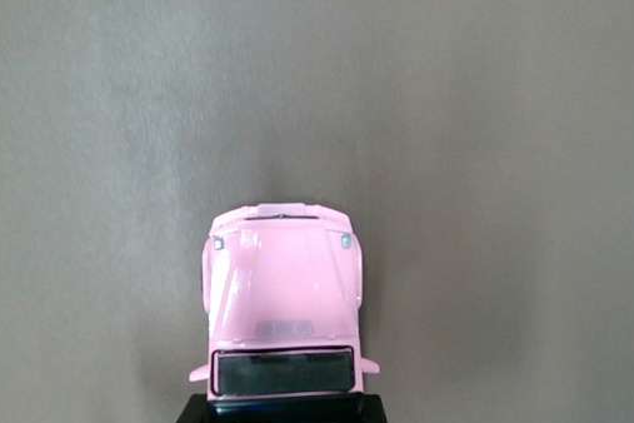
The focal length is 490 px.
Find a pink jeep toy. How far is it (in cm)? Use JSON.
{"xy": [281, 262], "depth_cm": 14.1}
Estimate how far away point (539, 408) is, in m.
0.188
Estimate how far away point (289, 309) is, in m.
0.138
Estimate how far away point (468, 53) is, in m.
0.171
